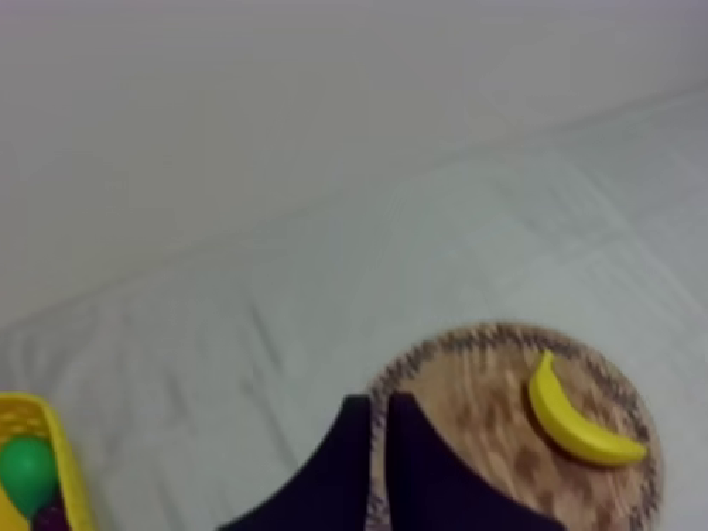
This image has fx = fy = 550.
Query: Distance of the spot at pixel (328, 160) from the lens?
Result: 59.6 centimetres
Query: Find the distance between the plain pale wall at (245, 113) and the camera.
Result: 51.0 centimetres
Query: i need the depth for the spot at pixel (578, 26)
Result: 60.8 centimetres
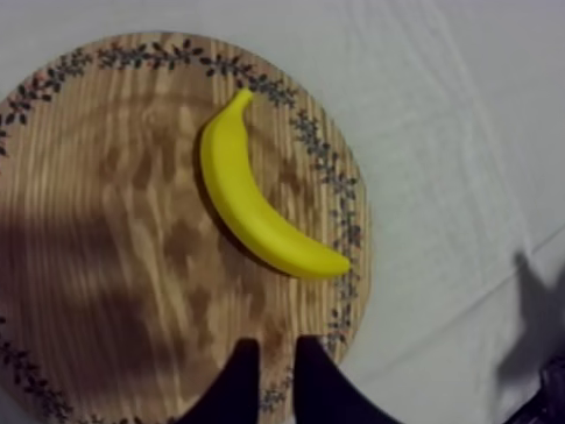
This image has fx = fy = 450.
Query: Distance of the banana at (254, 205) from the lens?
Result: 31.1 centimetres
Query: Find the distance between the spot at pixel (337, 224) and the camera.
Result: 34.6 centimetres
Query: i need the depth for the spot at pixel (193, 372)
Result: 31.8 centimetres
